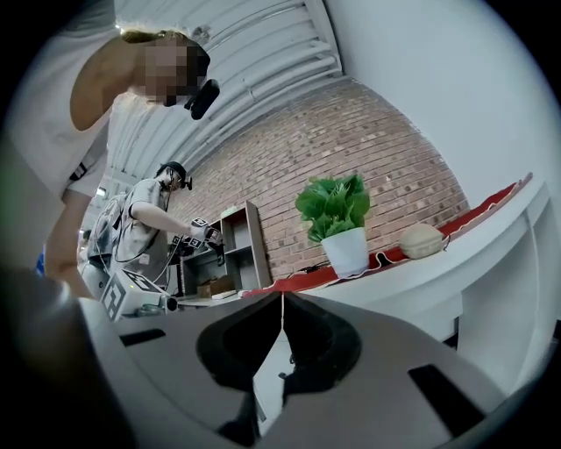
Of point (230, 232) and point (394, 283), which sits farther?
point (230, 232)

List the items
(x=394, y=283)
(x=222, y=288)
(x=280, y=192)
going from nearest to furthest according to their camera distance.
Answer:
(x=394, y=283) → (x=222, y=288) → (x=280, y=192)

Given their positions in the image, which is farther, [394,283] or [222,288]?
[222,288]

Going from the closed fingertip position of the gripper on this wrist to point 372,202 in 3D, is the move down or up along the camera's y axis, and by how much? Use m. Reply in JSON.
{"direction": "up", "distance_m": 0.200}

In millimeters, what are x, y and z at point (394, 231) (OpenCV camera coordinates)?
(631, 30, 616)

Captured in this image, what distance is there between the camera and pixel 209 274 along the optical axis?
1101mm

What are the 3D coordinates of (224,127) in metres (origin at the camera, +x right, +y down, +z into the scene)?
(-0.706, -1.231, 1.347)

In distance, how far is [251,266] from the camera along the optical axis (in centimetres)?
93.2

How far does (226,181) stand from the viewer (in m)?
1.282

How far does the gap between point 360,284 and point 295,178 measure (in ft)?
2.882

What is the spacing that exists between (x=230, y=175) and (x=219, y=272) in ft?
3.104

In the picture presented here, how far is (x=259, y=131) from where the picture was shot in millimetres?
1271

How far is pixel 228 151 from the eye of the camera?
1.421 m

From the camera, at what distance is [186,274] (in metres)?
1.081

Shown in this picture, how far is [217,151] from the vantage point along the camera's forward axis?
153.8cm

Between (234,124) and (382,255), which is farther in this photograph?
(234,124)

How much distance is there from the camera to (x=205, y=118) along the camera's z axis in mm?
1162

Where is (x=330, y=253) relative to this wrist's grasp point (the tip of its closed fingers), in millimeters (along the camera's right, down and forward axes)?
(114, 6, 176)

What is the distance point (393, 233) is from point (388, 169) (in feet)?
1.367

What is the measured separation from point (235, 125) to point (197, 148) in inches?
24.22

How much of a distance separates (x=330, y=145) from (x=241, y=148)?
95.9 centimetres

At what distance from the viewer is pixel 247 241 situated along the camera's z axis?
3.251 ft

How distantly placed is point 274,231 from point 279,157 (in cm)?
64.3

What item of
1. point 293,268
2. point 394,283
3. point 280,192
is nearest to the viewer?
point 394,283

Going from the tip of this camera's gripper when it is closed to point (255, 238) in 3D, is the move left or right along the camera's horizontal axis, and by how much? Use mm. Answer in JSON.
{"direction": "left", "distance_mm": 167}

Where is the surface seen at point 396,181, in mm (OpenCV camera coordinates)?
(714, -284, 648)

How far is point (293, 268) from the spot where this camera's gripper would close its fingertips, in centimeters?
74.8
